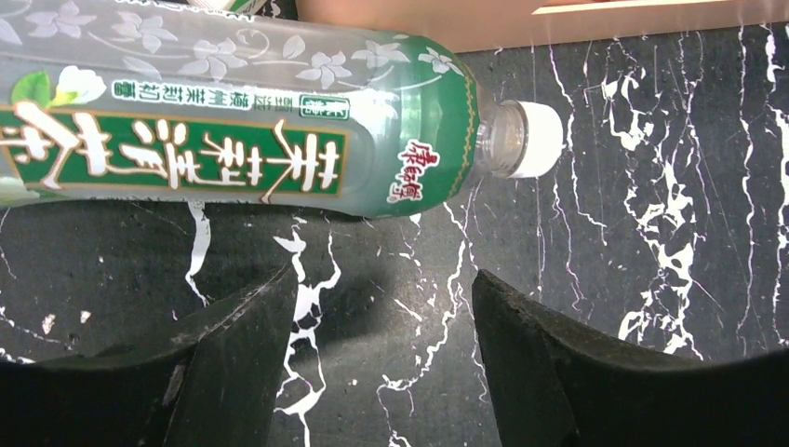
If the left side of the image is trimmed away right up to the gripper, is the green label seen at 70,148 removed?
yes
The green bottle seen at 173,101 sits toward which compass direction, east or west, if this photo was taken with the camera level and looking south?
east
